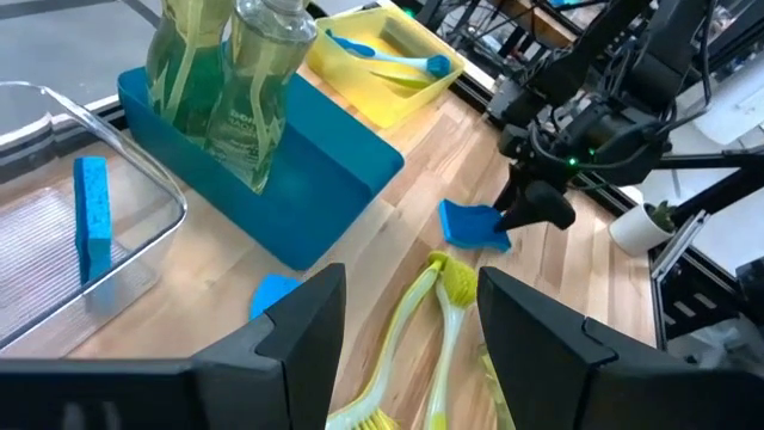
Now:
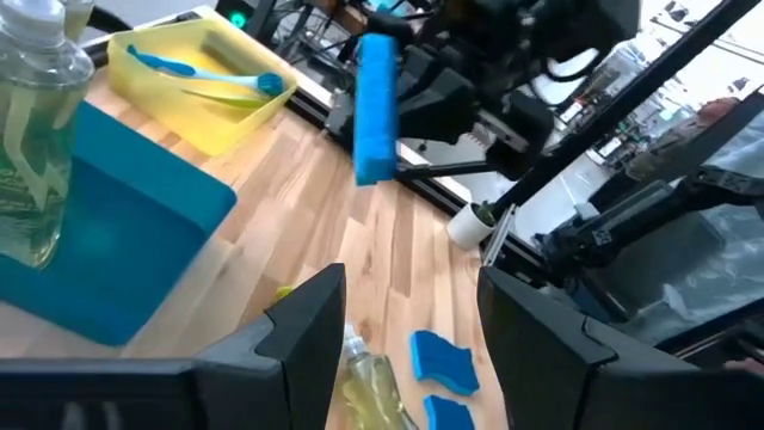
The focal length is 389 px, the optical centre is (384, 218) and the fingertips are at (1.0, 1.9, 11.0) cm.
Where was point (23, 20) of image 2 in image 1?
out of view
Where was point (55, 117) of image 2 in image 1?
[285, 72]
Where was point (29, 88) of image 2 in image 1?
[275, 43]
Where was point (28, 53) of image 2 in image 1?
[278, 14]
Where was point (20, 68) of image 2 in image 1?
[273, 26]
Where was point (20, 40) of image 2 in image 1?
[275, 4]
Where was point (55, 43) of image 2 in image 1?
[296, 7]
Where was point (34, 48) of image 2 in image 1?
[282, 11]
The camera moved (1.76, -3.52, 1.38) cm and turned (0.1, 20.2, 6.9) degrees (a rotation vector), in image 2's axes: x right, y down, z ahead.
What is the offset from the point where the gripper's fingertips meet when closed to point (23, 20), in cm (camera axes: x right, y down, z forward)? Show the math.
Match in image 1: out of view, so can't triangulate
Depth by eye ~ 20.2 cm
Right of the camera ~ -19.0 cm
Down from the camera ~ -10.4 cm
From the fingertips = (right, down, depth) - fingertips = (-19.0, -10.4, 20.2) - (1.0, 1.9, 11.0) = (-20.0, -12.3, 9.2) cm
If I closed now, would that point be between the fingertips? no
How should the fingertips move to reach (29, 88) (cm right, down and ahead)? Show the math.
Match in image 1: (275, 43)
Lens distortion: small
Corrected for the turn = (275, 43) rotated by (-0.1, -20.2, -6.9) degrees = (77, 35)
Parallax in y = 35 - 88 = -53 px
Pixels from centre = 35 - 218 = -183 px
Depth = (focal length * move down - pixels from centre * move ahead) / parallax = (389 * (-3.52) - (-183) * 1.38) / (-53) = (-1369.28 - (-252.54)) / (-53) = -1116.74 / (-53) = 21.1 cm
Right of the camera ~ -19.5 cm
Down from the camera ~ -7.1 cm
From the fingertips = (right, down, depth) - fingertips = (-19.5, -7.1, 21.1) - (1.0, 1.9, 11.0) = (-20.5, -9.0, 10.1) cm
If I closed now, would that point be between the fingertips? no
